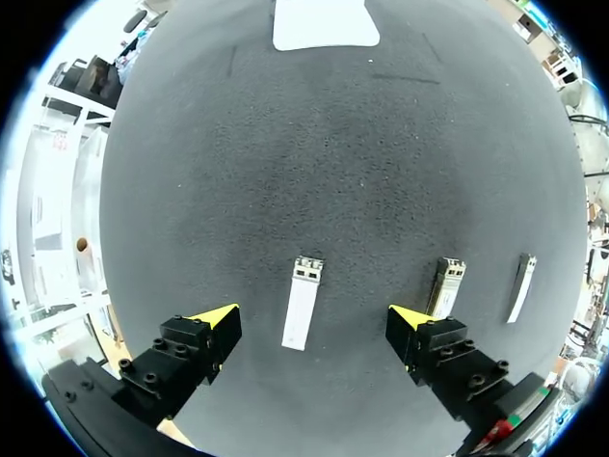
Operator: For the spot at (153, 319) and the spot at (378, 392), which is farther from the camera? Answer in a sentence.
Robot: That's the spot at (153, 319).
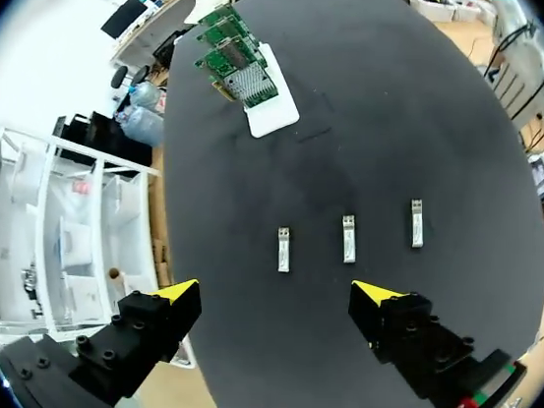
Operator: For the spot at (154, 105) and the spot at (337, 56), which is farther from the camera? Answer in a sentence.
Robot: That's the spot at (154, 105).
